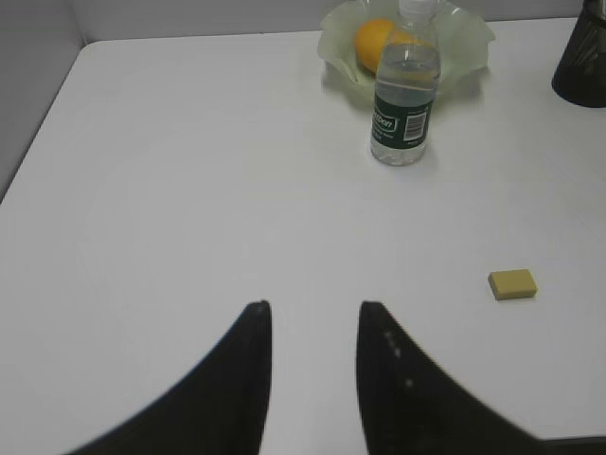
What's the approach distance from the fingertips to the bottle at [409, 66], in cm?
33.8 cm.
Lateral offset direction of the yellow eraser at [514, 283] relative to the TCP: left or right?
Right.
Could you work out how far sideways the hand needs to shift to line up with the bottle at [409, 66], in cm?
9.0 cm to the right.
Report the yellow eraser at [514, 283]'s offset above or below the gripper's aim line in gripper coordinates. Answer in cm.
11.8 cm down.
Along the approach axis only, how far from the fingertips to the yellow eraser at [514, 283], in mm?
240 mm.
